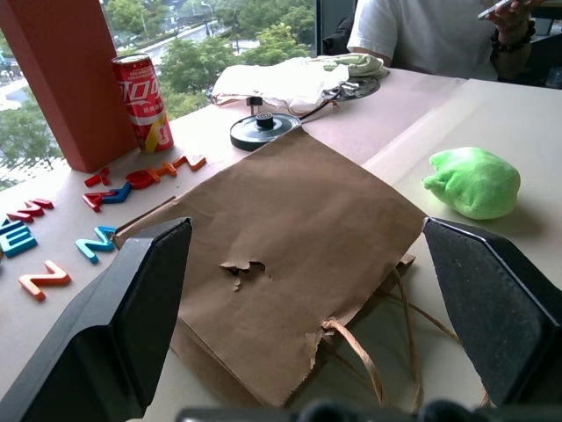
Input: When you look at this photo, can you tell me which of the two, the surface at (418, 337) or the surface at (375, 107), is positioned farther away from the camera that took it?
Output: The surface at (375, 107).
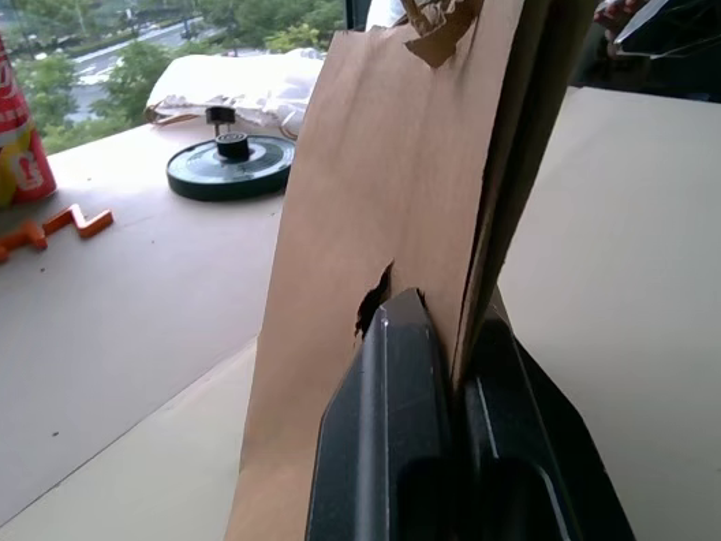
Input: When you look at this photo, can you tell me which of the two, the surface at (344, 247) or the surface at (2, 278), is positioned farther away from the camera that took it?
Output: The surface at (2, 278).
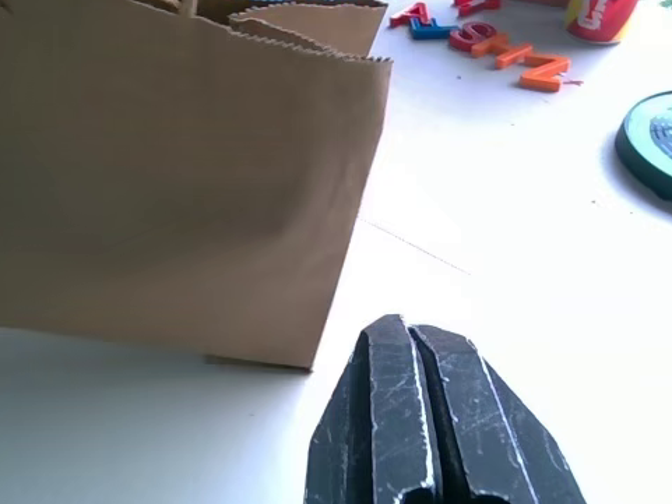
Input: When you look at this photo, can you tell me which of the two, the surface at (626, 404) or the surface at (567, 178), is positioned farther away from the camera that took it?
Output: The surface at (567, 178).
